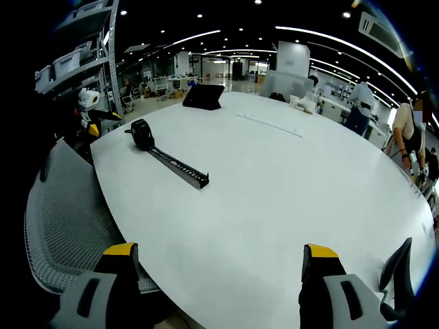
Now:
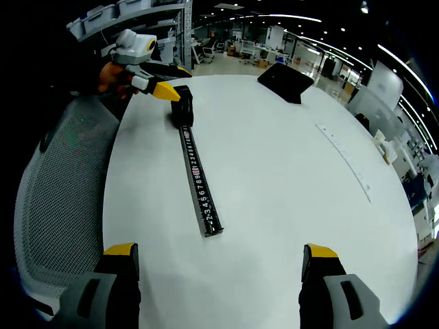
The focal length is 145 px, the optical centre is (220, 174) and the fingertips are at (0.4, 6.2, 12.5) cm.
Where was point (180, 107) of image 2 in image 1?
[140, 136]
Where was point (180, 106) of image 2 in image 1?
[140, 135]
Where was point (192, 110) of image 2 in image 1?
[151, 134]
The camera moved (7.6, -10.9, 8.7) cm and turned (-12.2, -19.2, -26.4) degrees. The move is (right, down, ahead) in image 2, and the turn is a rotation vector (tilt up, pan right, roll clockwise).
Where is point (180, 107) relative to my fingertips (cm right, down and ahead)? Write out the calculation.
Same point in image 1: (140, 136)
Lens distortion: too large to triangulate
Estimated depth ≈ 27.7 cm
Right of the camera ≈ -8.5 cm
Down from the camera ≈ -14.2 cm
Offset = (right, down, depth) - fingertips = (-8.5, -14.2, 27.7) - (0.4, 6.2, 12.5) = (-8.9, -20.4, 15.2) cm
If I closed now, would that point be between the fingertips? no
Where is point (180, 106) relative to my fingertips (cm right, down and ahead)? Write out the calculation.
Same point in image 1: (140, 135)
Lens distortion: too large to triangulate
Estimated depth ≈ 27.6 cm
Right of the camera ≈ -8.5 cm
Down from the camera ≈ -14.3 cm
Offset = (right, down, depth) - fingertips = (-8.5, -14.3, 27.6) - (0.4, 6.2, 12.5) = (-8.9, -20.5, 15.1) cm
If I closed now, would that point be between the fingertips? no
